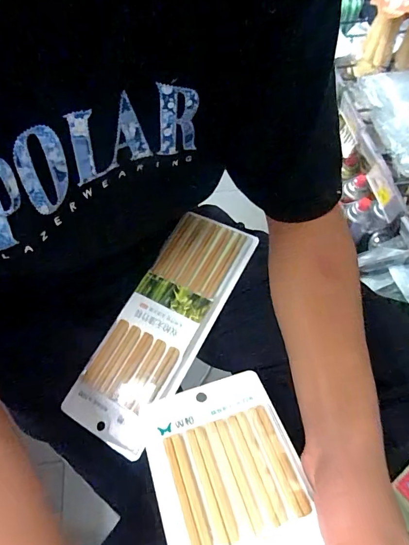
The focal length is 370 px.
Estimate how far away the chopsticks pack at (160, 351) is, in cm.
43.4
